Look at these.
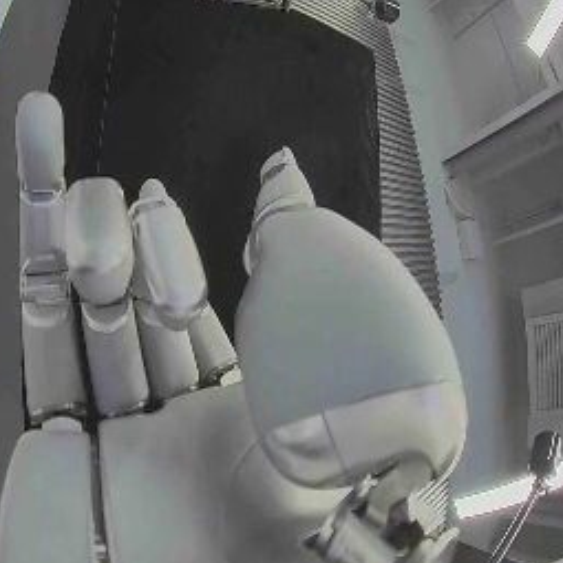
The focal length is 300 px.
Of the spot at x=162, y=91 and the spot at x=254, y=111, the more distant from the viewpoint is the spot at x=254, y=111.
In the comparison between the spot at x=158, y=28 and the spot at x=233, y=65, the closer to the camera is the spot at x=158, y=28.
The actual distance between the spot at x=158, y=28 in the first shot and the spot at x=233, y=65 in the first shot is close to 11 in.
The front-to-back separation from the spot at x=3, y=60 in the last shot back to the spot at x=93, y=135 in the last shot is 20 in.
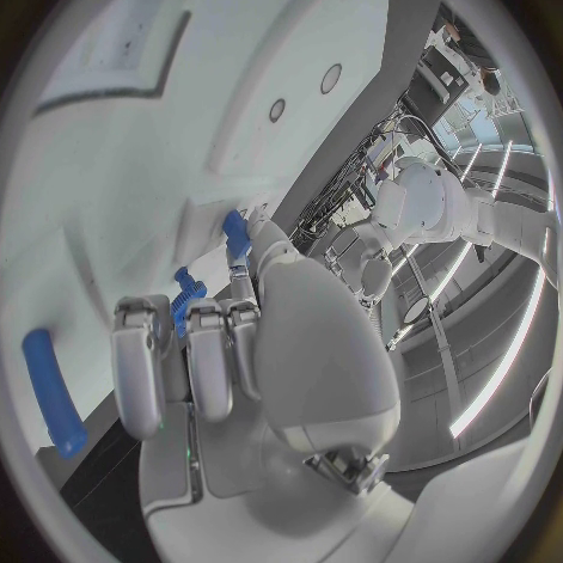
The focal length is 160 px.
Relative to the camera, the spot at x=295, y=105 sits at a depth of 3 in.
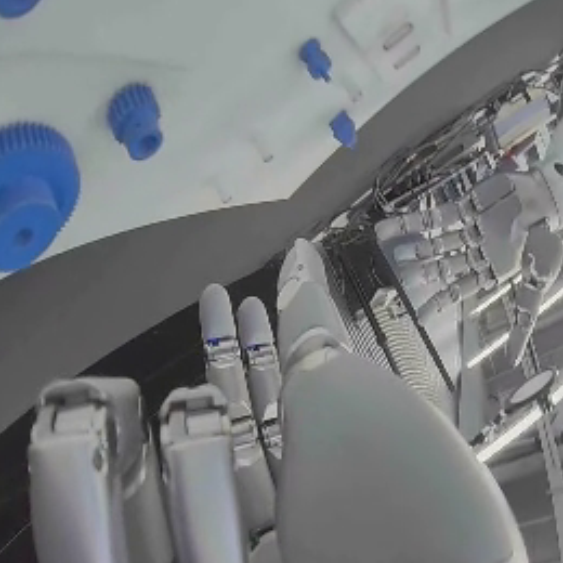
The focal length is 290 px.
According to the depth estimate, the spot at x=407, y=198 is 27 in from the camera.
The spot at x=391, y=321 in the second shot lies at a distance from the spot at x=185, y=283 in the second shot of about 147 in.
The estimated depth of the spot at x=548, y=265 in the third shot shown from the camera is 8 in.
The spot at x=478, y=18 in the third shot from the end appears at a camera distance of 82 in.
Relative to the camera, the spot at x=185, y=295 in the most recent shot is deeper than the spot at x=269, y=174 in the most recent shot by 6 in.
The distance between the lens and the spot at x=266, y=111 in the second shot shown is 3 in.
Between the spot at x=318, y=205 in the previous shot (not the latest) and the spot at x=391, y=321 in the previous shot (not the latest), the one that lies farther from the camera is the spot at x=391, y=321 in the previous shot (not the latest).
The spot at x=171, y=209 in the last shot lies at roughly 8 in from the camera.
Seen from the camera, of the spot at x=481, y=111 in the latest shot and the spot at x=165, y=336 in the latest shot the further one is the spot at x=165, y=336 in the latest shot.
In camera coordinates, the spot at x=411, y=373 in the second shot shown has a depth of 92 in.
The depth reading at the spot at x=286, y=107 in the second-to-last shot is 3 in.
